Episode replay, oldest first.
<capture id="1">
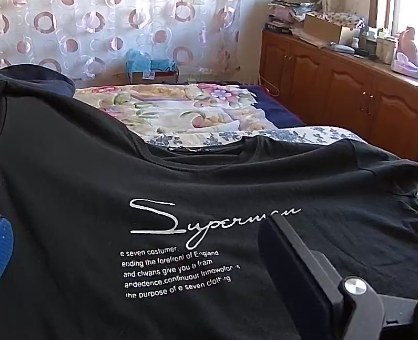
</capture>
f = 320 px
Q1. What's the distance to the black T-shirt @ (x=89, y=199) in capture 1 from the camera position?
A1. I'd say 263 mm.

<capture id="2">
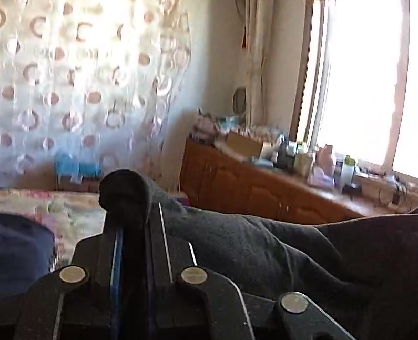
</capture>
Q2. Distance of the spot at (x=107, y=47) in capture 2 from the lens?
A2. About 1933 mm.

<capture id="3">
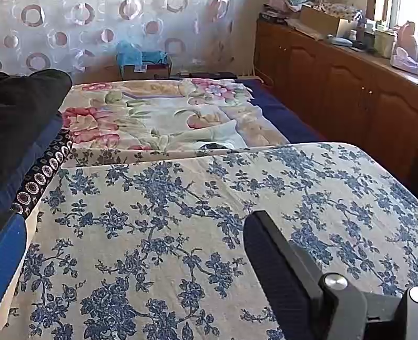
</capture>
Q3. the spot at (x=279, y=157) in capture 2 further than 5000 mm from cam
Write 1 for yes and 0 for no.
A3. 0

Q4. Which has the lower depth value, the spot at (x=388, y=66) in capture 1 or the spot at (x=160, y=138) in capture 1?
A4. The spot at (x=160, y=138) in capture 1.

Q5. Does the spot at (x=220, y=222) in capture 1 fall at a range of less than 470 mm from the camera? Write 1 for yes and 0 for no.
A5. 1

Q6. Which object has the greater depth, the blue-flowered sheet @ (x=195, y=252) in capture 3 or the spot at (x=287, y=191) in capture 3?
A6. The spot at (x=287, y=191) in capture 3 is further away.

